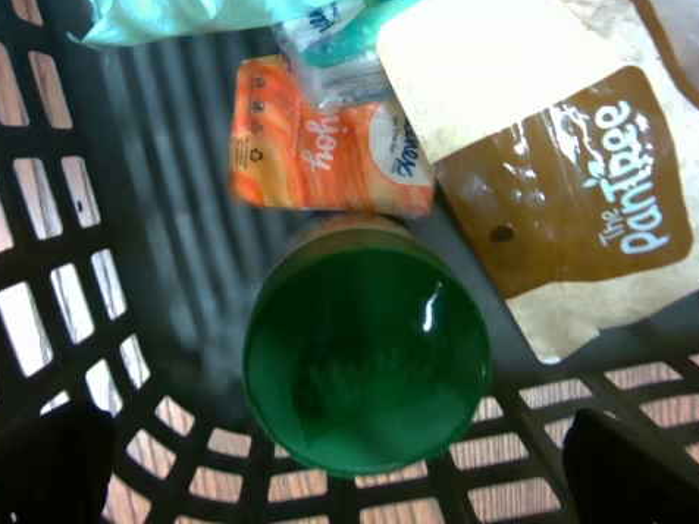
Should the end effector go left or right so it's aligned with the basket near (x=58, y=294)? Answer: Left.
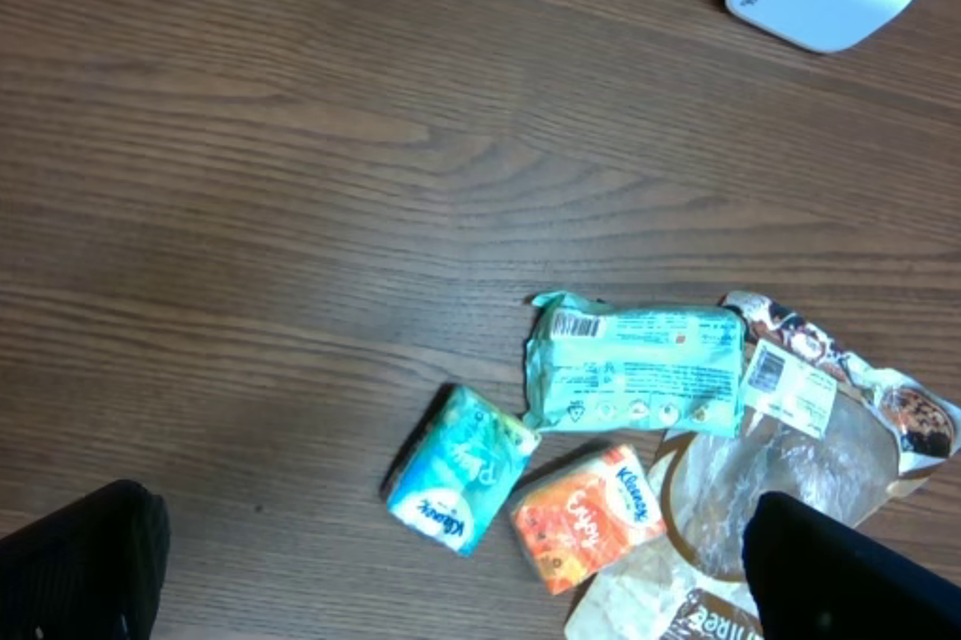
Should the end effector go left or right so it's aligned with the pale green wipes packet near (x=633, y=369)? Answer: Right.
